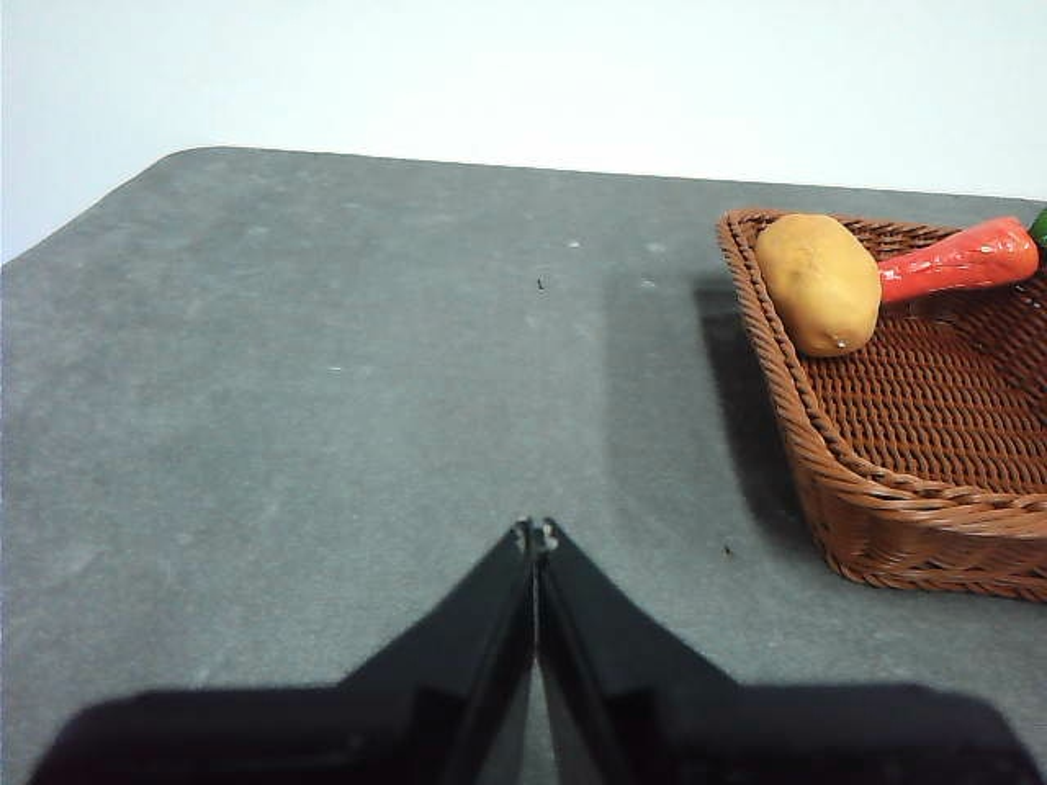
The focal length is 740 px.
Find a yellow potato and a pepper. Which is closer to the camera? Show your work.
Yellow potato: pixel (820, 273), depth ≈ 37.4 cm
Pepper: pixel (993, 252), depth ≈ 42.1 cm
Depths: 37.4 < 42.1
Closer: yellow potato
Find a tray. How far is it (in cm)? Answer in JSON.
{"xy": [913, 434], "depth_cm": 36.0}
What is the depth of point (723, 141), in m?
0.689
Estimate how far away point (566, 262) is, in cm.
52.2
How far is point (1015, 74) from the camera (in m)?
0.657
